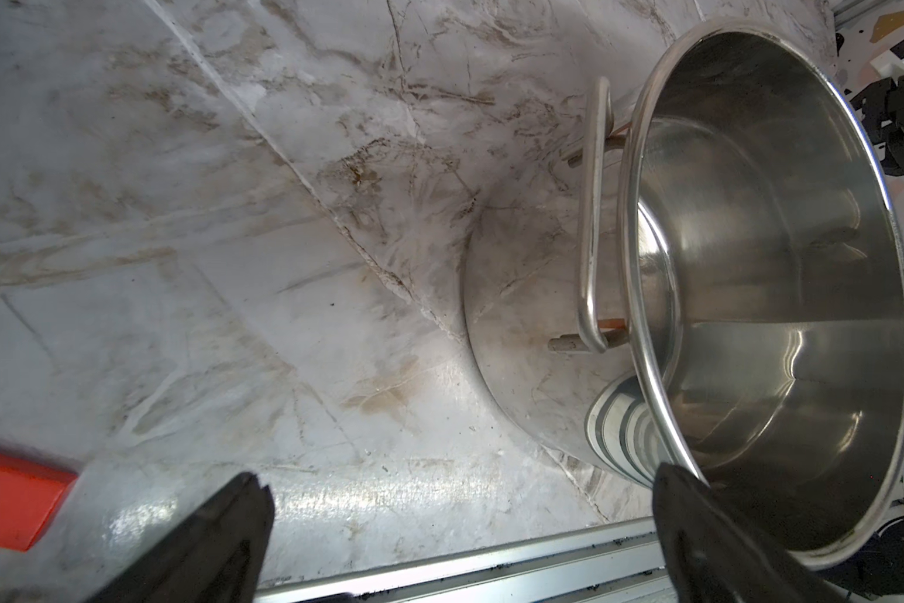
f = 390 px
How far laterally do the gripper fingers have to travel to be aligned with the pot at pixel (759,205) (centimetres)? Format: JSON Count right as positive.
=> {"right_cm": 23.1}
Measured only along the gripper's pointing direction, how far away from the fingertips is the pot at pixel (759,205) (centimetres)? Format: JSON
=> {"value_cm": 22.9}
